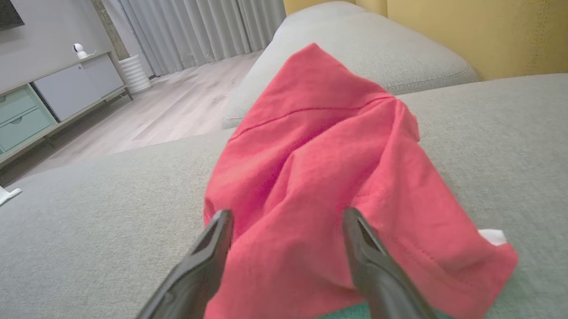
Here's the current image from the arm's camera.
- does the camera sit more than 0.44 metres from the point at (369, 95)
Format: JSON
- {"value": false}
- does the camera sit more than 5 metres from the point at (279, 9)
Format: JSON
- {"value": false}
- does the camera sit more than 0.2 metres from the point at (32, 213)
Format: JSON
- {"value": true}
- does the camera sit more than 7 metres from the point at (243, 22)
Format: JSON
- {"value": false}
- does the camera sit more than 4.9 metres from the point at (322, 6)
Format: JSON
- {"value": false}
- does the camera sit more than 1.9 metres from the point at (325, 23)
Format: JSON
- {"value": false}
